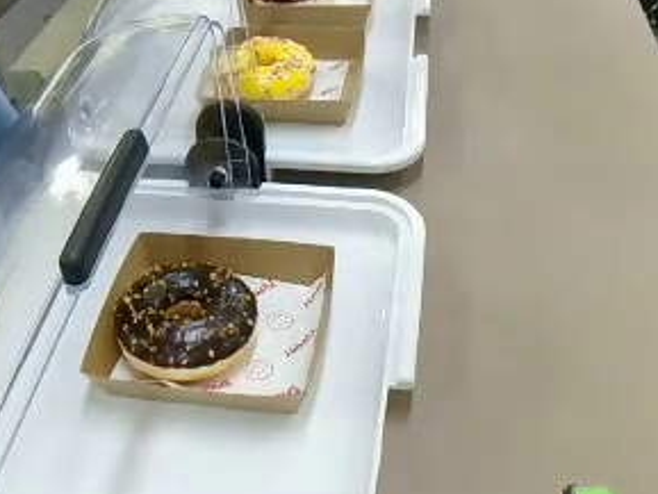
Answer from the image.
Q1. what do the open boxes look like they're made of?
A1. They look like brown cardboard.

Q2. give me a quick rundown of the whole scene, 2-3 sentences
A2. White trays with clear domed covers are lined up on a brownish-grey surface, holding donuts in open brown boxes. The nearest donut has dark chocolate icing with golden bits, and a yellow-iced one with sprinkles sits on the tray behind it. Part of another box is visible at the top edge, and a small bit of something green shows at the bottom right.

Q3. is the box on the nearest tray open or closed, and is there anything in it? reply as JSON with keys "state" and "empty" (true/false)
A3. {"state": "open", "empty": false}

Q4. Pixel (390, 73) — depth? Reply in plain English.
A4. Measured from the camera, pixel (390, 73) is 824 mm away.

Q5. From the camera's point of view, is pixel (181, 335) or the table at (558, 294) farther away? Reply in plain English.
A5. Of the two, the table at (558, 294) and pixel (181, 335), the farther is the table at (558, 294).

